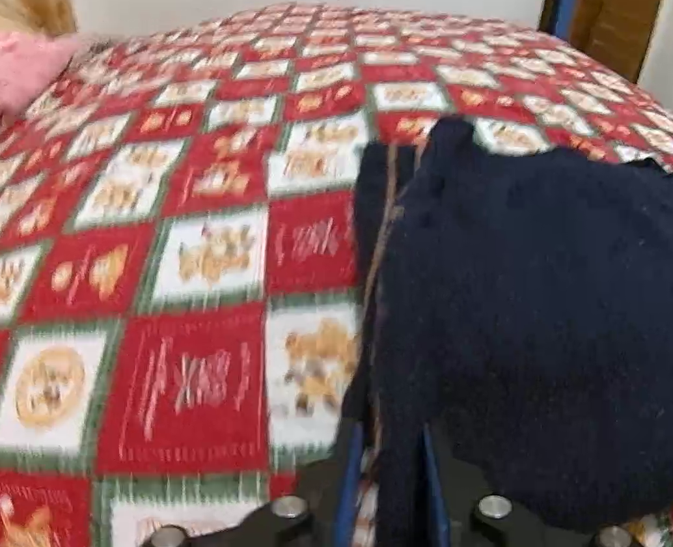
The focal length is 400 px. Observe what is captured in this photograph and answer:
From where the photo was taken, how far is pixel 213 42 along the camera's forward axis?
0.76 metres

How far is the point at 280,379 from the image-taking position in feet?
0.58

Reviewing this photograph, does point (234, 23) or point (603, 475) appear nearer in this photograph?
point (603, 475)

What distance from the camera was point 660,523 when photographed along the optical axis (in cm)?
10.8

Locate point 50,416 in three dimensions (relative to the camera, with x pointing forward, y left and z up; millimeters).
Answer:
(161, 155, -67)

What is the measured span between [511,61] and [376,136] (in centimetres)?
47.6

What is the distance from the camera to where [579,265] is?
0.18 meters

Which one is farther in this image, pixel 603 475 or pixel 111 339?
pixel 111 339

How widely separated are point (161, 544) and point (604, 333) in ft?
0.60

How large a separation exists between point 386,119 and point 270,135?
0.11 metres

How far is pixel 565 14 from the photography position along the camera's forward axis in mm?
1696

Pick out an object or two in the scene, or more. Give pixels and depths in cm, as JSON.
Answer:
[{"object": "navy knit sweater", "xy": [595, 310], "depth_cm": 15.9}, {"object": "bed", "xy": [140, 277], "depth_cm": 23.4}]

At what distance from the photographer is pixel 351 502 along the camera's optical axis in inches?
3.11

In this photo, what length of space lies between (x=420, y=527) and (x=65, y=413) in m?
0.18

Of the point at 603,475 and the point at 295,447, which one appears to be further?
the point at 295,447

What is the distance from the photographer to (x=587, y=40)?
1.66m

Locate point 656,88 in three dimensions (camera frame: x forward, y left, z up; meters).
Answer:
(1.820, -2.044, 1.363)

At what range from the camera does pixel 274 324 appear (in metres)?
0.20
